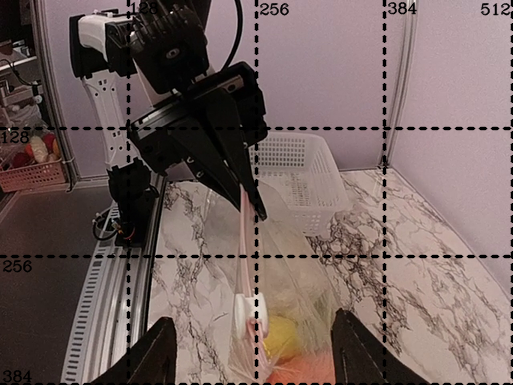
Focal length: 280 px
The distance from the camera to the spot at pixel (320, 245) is 54.7 centimetres.
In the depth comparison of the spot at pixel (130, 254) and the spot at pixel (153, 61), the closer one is the spot at pixel (153, 61).
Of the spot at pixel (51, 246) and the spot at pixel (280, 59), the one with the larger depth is the spot at pixel (280, 59).
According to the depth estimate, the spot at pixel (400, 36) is 67.6 centimetres from the camera.
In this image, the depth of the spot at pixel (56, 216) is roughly 60.4 centimetres.
